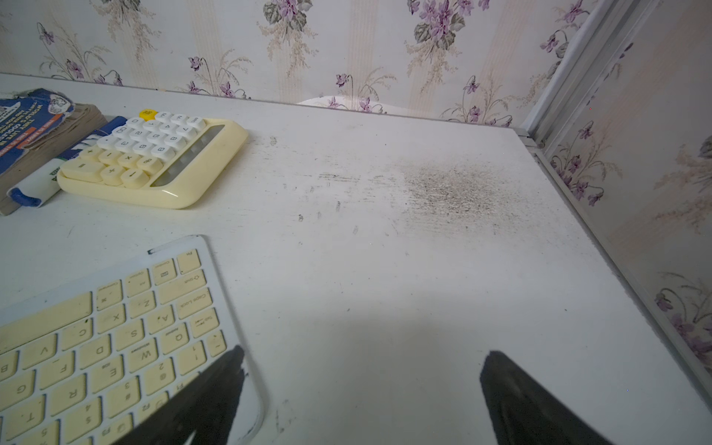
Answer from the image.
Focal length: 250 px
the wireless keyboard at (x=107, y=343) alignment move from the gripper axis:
left by 16 centimeters / down by 5 centimeters
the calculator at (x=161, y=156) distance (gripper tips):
27 centimeters
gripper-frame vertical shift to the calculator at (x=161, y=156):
up by 3 centimeters
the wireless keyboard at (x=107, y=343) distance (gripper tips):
17 centimeters
